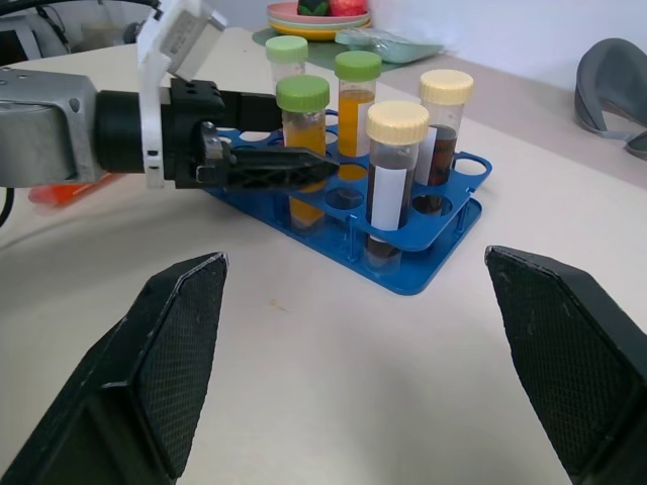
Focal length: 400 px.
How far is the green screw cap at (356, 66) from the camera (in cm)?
30.0
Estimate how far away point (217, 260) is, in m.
0.10
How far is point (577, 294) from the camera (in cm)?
6.9
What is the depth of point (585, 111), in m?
0.47
